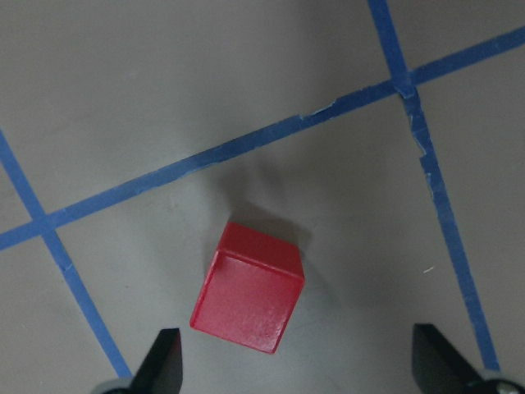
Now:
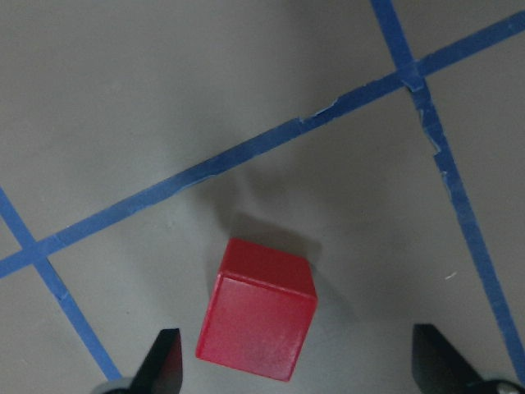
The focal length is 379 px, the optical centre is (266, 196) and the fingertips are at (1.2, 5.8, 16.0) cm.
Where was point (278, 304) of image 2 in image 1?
[269, 282]
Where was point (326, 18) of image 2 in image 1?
[331, 26]
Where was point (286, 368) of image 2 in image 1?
[272, 341]
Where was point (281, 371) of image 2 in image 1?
[267, 344]
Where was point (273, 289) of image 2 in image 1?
[265, 268]
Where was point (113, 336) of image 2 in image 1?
[111, 308]
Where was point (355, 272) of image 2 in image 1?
[341, 261]
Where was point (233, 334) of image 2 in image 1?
[225, 307]
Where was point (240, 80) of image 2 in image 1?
[248, 77]
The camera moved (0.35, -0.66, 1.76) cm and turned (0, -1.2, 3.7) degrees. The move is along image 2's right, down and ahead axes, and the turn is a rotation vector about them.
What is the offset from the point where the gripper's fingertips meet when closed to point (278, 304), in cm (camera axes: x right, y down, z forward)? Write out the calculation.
Same point in image 1: (269, 282)
Lens distortion: small
Corrected for the turn = (269, 282) rotated by (0, 1.2, -3.7) degrees = (282, 281)
Shift in y = 281 - 304 = -23 px
Pixels from centre = 281 - 196 = 85 px
Depth = (focal length · move down - pixels from centre · move ahead) / shift = (379 · (-0.66) - 85 · 1.76) / (-23) = (-250.14 - 149.6) / (-23) = -399.74 / (-23) = 17.4 cm
Right of the camera = (x - centre x) · depth / focal length = (278 - 266) · 17.4 / 379 = 0.6 cm
Down from the camera = (y - centre y) · depth / focal length = (304 - 196) · 17.4 / 379 = 5.0 cm
Offset = (right, down, depth) - fingertips = (0.6, 5.0, 17.4) - (1.2, 5.8, 16.0) = (-0.6, -0.8, 1.4) cm
Would the fingertips close on that exact spot? maybe
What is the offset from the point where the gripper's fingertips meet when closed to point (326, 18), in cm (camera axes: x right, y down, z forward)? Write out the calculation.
Same point in image 1: (331, 26)
Lens distortion: small
Corrected for the turn = (331, 26) rotated by (0, 1.2, -3.7) degrees = (328, 21)
Shift in y = 21 - 18 = 3 px, too small to triangulate
Estimated depth ≈ 19.4 cm
Right of the camera = (x - centre x) · depth / focal length = (326 - 266) · 19.4 / 379 = 3.1 cm
Down from the camera = (y - centre y) · depth / focal length = (18 - 196) · 19.4 / 379 = -9.1 cm
Offset = (right, down, depth) - fingertips = (3.1, -9.1, 19.4) - (1.2, 5.8, 16.0) = (1.9, -14.9, 3.4) cm
Would the fingertips close on that exact spot? no
